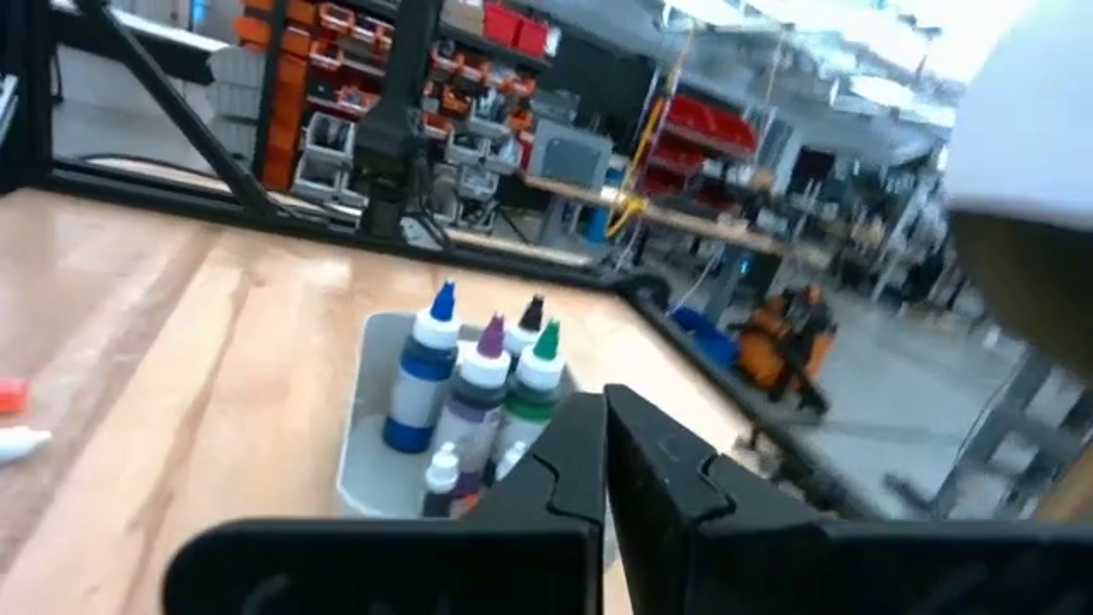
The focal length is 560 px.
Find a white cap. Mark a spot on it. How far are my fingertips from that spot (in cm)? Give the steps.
Where the fingertips would meet: at (603, 404), depth: about 10.9 cm
White cap: at (441, 475), depth: about 31.0 cm
Ahead = object depth - fingertip depth = 31.0 - 10.9 = 20.1 cm
Right of the fingertips: about -7.1 cm
Down from the fingertips: about 7.4 cm
Straight-line distance = sqrt(ahead^2 + right^2 + down^2) = sqrt(20.1^2 + (-7.1)^2 + 7.4^2) = 22.6 cm
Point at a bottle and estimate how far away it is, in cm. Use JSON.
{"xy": [427, 359], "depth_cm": 33.9}
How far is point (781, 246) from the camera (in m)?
2.972
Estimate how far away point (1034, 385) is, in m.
2.083
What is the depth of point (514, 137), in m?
2.238
